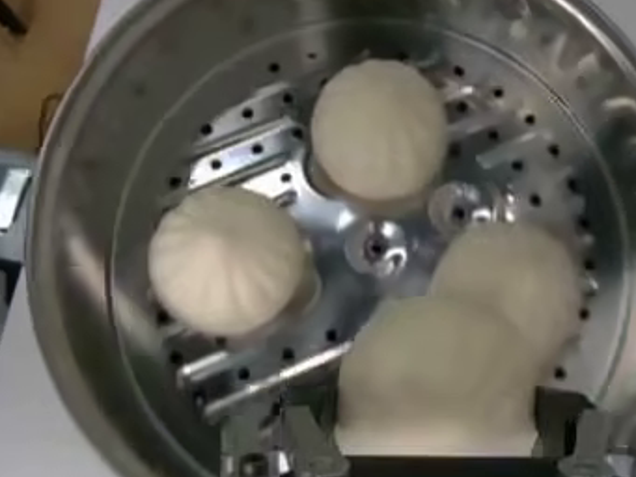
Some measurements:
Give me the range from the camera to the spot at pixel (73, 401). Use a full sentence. The camera sees the spot at pixel (73, 401) at a depth of 10.1 inches.
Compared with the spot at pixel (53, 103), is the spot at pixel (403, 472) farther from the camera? no
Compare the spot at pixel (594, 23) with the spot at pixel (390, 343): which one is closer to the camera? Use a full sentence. In this photo, of the spot at pixel (594, 23) and the spot at pixel (390, 343), the one closer to the camera is the spot at pixel (390, 343).
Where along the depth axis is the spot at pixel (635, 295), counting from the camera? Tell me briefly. The depth of the spot at pixel (635, 295) is 11.6 inches.
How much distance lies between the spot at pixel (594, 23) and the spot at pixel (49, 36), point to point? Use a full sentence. The distance separating the spot at pixel (594, 23) and the spot at pixel (49, 36) is roughly 55.8 inches.
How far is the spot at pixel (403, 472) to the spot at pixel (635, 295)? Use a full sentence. The spot at pixel (403, 472) and the spot at pixel (635, 295) are 8.0 inches apart.
